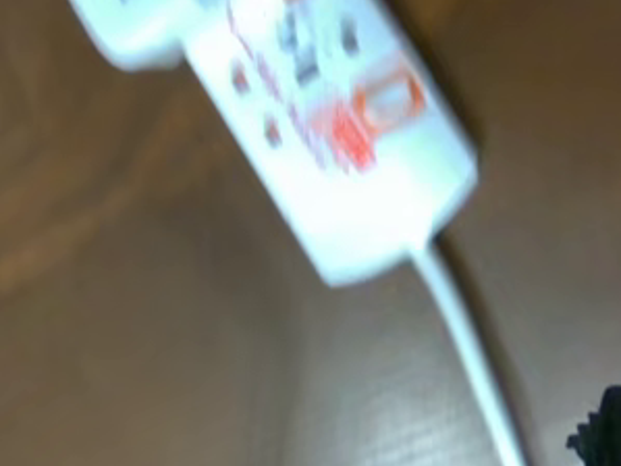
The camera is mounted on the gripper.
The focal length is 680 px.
the spot at 73,11 to the spot at 198,102 straight line (mm) ... 69
real distance the spot at 555,119 to the spot at 609,304 (mm) ... 66
far object the spot at 555,119 vs the spot at 177,348 ... spot at 177,348
viewer distance to the spot at 73,11 (mm) ... 274
nearer to lens (the spot at 115,50 / the spot at 15,329) ... spot at 115,50
dist the spot at 115,50 to the spot at 15,329 (mm) ... 173
depth of the spot at 609,304 (mm) ... 246
